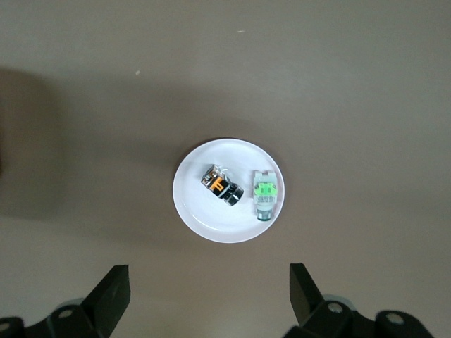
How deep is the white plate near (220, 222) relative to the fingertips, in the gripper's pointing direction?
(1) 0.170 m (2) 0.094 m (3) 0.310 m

(3)

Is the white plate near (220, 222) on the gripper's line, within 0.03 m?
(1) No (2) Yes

(1)

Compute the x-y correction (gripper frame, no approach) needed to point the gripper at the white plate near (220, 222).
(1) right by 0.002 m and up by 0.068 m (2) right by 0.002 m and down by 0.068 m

(2)

